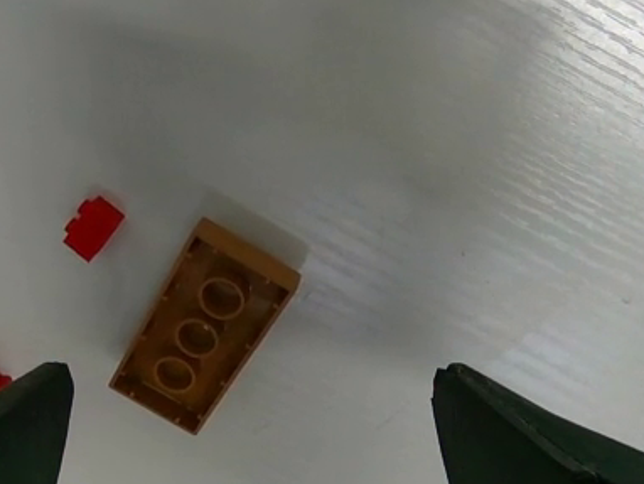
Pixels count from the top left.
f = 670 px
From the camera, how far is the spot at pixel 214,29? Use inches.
6.4 in
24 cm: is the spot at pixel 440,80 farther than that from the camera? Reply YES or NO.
NO
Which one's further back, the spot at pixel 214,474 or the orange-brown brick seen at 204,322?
the spot at pixel 214,474
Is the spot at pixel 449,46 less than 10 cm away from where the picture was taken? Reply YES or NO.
NO
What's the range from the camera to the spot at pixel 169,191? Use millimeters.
181 mm
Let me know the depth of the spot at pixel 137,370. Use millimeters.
199 mm
